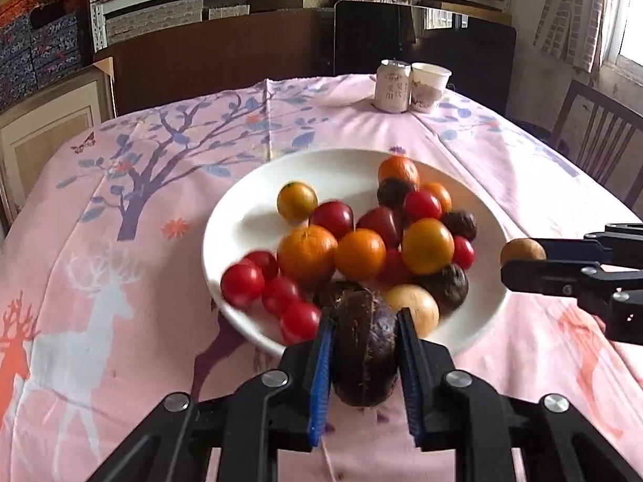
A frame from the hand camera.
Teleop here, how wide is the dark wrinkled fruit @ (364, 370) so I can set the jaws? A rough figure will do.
2 cm

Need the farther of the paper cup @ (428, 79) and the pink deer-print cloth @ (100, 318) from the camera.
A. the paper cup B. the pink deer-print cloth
A. the paper cup

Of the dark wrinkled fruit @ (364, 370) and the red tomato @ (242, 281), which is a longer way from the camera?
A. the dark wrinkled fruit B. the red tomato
B. the red tomato

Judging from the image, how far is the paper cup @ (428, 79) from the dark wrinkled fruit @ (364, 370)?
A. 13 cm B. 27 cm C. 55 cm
C. 55 cm

